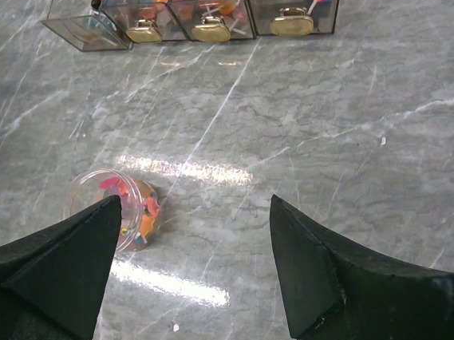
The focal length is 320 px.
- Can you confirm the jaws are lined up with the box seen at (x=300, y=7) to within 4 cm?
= no
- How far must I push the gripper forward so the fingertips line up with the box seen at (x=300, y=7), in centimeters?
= 21.4
